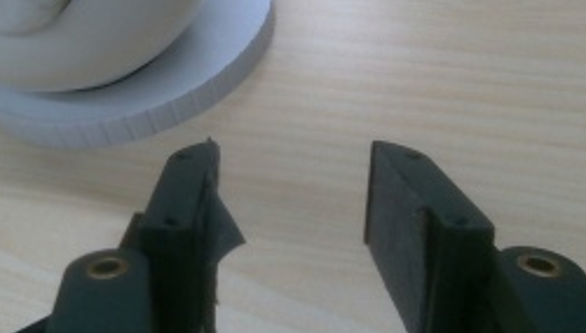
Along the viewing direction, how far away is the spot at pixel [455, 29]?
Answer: 0.252 meters
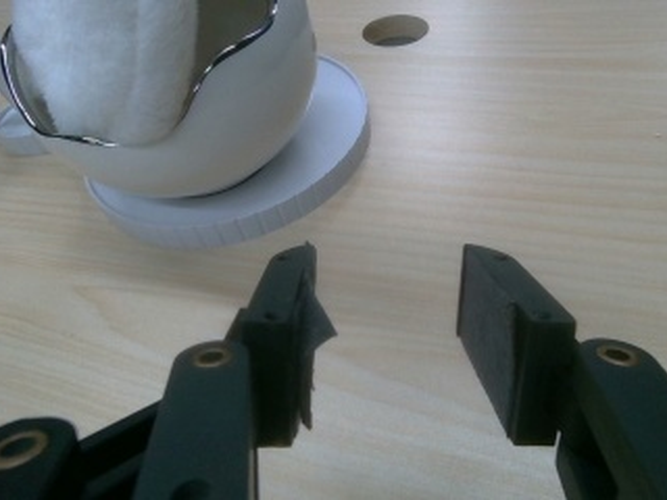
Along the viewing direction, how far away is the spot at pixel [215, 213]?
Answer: 0.224 meters
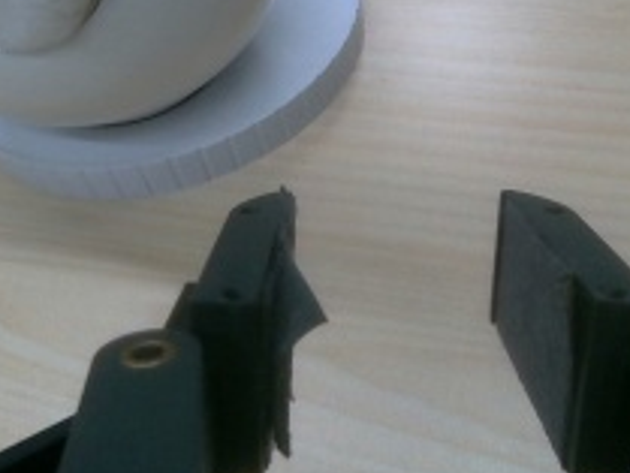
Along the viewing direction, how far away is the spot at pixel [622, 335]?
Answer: 0.071 meters
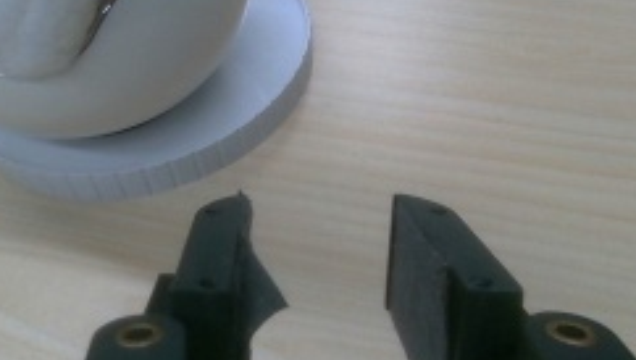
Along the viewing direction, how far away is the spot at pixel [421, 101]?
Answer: 0.251 meters
